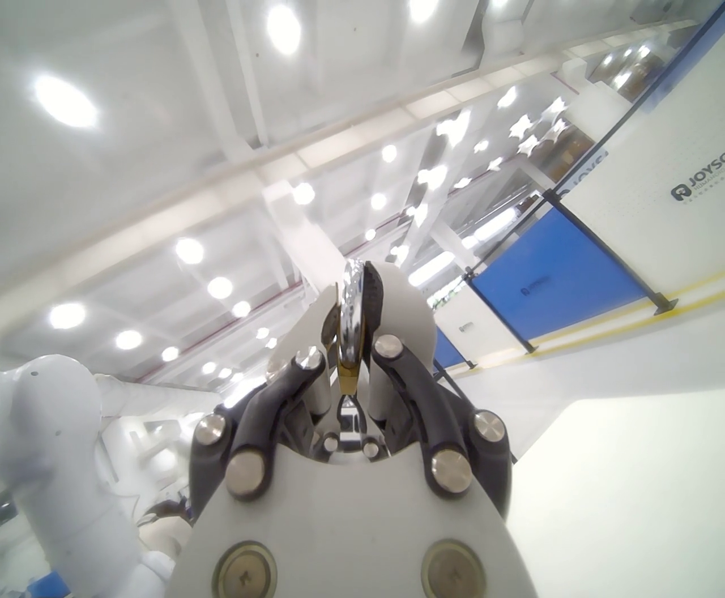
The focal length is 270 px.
the depth at point (x=451, y=157), in metres? -> 4.57 metres
checking depth order, point (x=162, y=142) or point (x=96, y=291) nearer the camera? -> point (x=162, y=142)
Give an estimate of the distance between point (x=96, y=291) and point (x=162, y=142). Report lengths in metres. -> 2.02 metres
Range to point (x=558, y=93), in metres? -> 4.90 metres
Out of point (x=124, y=89) and point (x=438, y=283), which is closer in? -> point (x=124, y=89)
From the camera, how far is point (x=111, y=468), in metres? -> 3.95 metres
